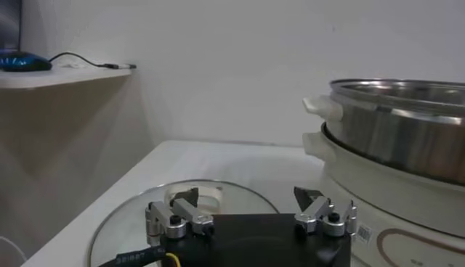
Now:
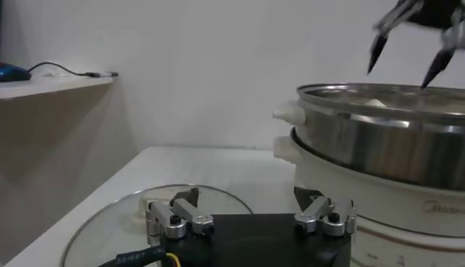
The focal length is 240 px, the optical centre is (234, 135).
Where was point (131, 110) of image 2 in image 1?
[148, 103]
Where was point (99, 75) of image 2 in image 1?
[117, 67]
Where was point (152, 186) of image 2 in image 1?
[172, 180]
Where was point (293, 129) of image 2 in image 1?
[324, 125]
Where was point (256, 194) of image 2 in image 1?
[279, 191]
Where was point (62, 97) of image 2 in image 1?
[79, 89]
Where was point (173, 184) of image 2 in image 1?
[193, 179]
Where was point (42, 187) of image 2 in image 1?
[58, 178]
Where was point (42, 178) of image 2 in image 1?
[58, 168]
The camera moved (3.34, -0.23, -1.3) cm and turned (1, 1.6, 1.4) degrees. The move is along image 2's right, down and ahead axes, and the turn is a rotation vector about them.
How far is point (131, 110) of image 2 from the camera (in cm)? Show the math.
In image 1: (148, 103)
Lens distortion: small
Corrected for the turn = (148, 103) rotated by (-1, -1.6, -1.4) degrees = (140, 109)
Shift in x = 140 - 131 = 9 px, too small to triangulate
Depth by eye: about 74.5 cm
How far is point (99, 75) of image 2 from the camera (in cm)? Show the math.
In image 1: (117, 67)
Lens distortion: small
Corrected for the turn = (117, 67) rotated by (-1, -1.6, -1.4) degrees = (108, 74)
Shift in x = 108 - 99 = 9 px, too small to triangulate
Depth by eye: about 67.1 cm
